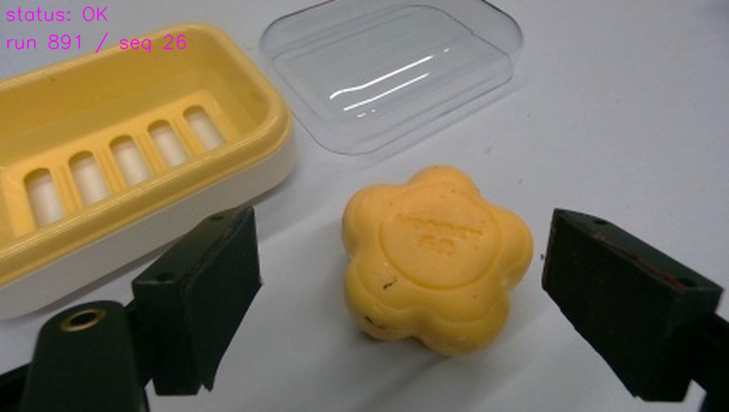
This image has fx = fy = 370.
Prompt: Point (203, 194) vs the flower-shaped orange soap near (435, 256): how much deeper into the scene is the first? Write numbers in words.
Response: two centimetres

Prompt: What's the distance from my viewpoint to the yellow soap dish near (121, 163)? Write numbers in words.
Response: seventeen centimetres

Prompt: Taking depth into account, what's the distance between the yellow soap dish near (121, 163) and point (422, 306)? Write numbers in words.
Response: fifteen centimetres

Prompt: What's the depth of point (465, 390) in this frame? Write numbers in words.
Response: twelve centimetres

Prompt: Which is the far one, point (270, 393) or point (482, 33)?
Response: point (482, 33)

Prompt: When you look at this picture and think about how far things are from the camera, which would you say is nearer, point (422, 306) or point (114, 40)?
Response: point (422, 306)

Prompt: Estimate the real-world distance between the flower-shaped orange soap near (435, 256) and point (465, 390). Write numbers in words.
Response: five centimetres

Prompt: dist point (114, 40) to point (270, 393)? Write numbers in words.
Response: twenty-three centimetres

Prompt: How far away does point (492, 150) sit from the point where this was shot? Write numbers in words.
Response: eighteen centimetres

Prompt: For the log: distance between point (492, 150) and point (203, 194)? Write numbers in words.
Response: thirteen centimetres

